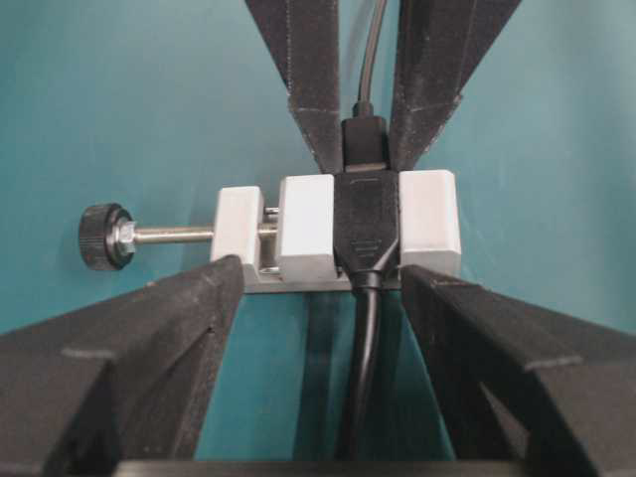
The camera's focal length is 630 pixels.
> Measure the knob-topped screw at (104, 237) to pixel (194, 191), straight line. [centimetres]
4.1 centimetres
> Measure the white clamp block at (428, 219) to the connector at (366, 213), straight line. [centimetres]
1.6 centimetres
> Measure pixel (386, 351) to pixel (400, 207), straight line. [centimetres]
3.8 centimetres
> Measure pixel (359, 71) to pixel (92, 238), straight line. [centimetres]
10.8 centimetres
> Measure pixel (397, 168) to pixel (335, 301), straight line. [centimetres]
4.1 centimetres
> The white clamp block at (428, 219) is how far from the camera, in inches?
6.3 inches
